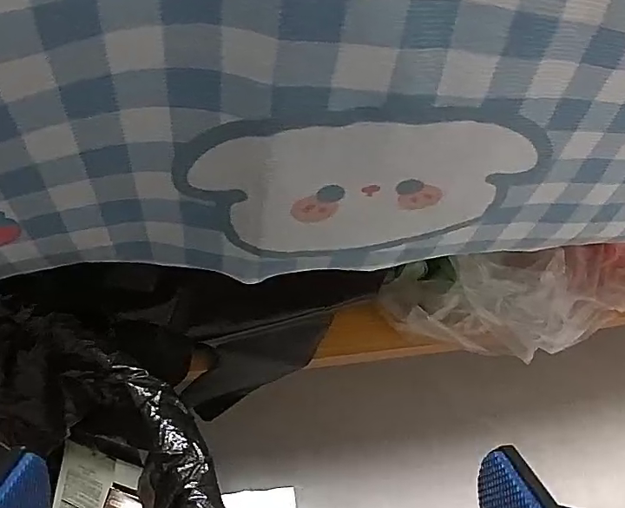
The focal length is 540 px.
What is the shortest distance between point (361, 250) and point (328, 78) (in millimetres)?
91

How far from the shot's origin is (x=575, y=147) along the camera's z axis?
173mm

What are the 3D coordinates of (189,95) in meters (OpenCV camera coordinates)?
(-0.033, -0.044, 0.139)

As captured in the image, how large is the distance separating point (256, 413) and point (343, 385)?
0.286 ft

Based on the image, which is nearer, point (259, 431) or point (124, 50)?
point (124, 50)

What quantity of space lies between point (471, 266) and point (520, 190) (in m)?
0.112

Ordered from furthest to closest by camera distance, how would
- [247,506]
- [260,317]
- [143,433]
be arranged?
[247,506], [260,317], [143,433]

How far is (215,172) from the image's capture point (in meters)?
0.167

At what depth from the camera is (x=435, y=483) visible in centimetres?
45.7

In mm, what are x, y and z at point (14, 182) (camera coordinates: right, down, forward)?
(-94, -25, 151)

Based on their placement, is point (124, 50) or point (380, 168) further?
point (380, 168)

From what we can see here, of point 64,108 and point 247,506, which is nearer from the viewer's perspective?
point 64,108

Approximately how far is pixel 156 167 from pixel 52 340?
0.119 meters

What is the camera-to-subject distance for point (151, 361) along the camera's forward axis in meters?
0.302

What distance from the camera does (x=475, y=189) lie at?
0.185m

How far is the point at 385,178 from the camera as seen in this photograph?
0.565 ft

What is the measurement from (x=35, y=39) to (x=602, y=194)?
0.697ft

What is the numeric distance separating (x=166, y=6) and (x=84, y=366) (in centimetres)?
17.6

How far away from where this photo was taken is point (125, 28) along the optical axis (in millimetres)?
115

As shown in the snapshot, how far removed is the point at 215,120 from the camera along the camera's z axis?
0.486ft

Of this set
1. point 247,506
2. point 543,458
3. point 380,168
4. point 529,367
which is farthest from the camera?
point 529,367

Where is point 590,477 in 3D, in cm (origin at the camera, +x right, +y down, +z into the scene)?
(29.7, 22.3, 47.1)

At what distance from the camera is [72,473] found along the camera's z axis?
1.111 feet
